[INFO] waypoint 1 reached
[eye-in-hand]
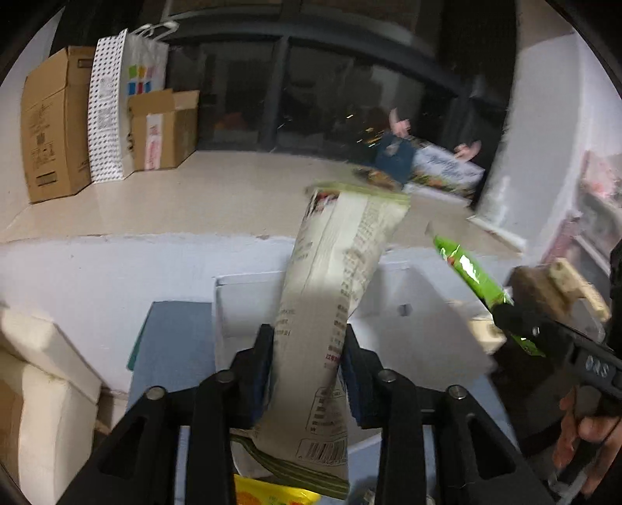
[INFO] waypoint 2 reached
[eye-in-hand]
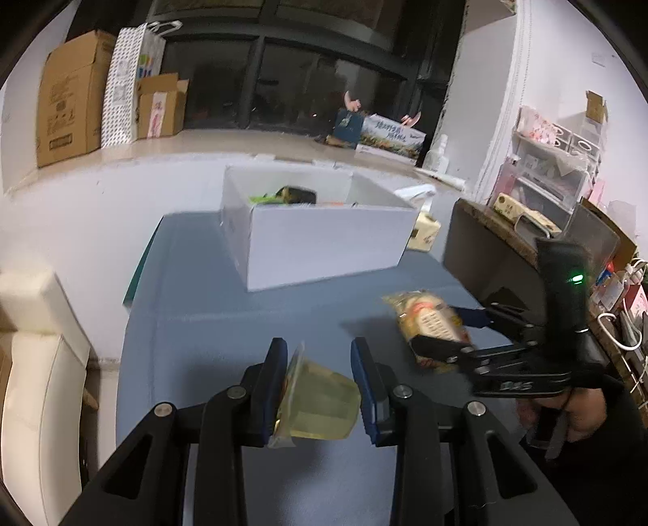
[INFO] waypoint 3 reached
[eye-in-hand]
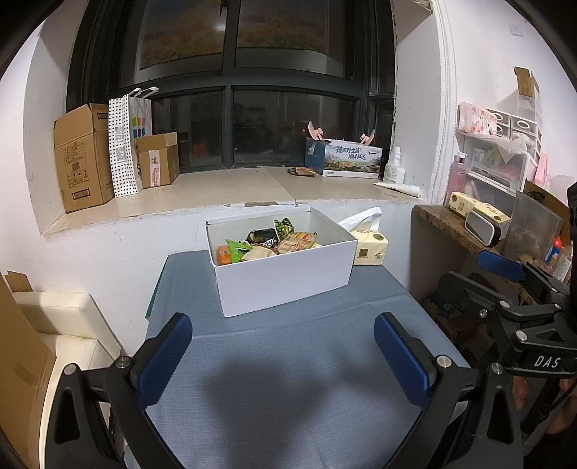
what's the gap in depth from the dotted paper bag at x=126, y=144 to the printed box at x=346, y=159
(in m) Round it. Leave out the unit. 0.30
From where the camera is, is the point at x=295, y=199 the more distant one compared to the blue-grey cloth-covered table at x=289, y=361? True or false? true
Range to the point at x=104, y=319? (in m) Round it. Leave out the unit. 0.64
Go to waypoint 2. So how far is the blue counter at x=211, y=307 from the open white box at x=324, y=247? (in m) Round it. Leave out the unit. 0.17
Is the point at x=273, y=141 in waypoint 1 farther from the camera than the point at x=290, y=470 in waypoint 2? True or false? true
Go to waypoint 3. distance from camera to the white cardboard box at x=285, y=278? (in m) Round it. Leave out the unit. 0.41
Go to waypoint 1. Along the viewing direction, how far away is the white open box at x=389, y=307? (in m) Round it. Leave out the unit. 0.39
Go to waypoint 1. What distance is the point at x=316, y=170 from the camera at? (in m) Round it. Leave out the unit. 0.63
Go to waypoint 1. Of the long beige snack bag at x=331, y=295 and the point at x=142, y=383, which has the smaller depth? long beige snack bag at x=331, y=295
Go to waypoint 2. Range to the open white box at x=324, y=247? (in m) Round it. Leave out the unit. 0.34
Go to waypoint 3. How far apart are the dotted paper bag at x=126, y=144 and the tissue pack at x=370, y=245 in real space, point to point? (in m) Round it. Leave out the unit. 0.89
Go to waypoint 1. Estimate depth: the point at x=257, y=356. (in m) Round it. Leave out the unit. 0.09
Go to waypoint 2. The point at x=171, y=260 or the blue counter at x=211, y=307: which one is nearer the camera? blue counter at x=211, y=307
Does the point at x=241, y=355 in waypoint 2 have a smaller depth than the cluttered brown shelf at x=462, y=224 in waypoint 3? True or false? true
